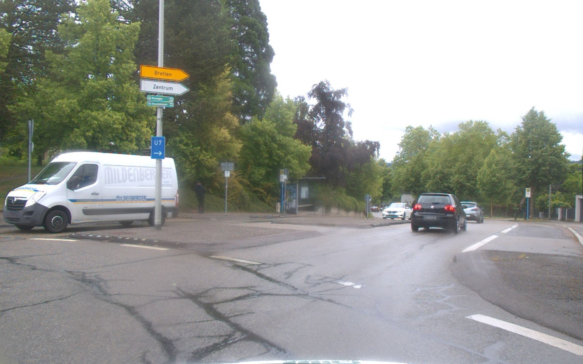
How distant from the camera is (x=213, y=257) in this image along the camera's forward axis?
10040 mm

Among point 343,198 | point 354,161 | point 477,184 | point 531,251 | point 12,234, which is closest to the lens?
point 531,251

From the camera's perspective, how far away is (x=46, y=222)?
14.1 metres

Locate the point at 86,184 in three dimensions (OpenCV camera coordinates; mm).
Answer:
(-6612, 178, 15475)

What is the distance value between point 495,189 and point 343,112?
3081 centimetres

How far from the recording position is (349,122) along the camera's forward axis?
46.7 metres

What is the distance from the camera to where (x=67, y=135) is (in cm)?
2350

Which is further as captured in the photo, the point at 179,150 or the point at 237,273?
the point at 179,150

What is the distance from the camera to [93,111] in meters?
24.6

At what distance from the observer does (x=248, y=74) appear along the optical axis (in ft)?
149

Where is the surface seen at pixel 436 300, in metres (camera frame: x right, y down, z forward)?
(1.83, 1.51, 6.41)

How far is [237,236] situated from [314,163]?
32.4 m

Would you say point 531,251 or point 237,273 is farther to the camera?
point 531,251

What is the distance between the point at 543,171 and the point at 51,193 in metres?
47.5

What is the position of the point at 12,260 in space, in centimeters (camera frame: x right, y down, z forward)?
(-532, 145, 919)

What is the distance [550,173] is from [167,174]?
45.1 metres

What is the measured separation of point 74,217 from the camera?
14729 millimetres

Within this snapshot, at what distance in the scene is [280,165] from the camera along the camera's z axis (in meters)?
38.8

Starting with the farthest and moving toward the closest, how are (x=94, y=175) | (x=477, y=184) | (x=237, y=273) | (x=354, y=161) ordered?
(x=477, y=184), (x=354, y=161), (x=94, y=175), (x=237, y=273)

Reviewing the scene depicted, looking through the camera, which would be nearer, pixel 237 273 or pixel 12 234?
pixel 237 273

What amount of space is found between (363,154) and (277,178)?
13.0m

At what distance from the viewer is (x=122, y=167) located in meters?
16.3

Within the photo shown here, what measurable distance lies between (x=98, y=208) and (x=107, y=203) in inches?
13.5
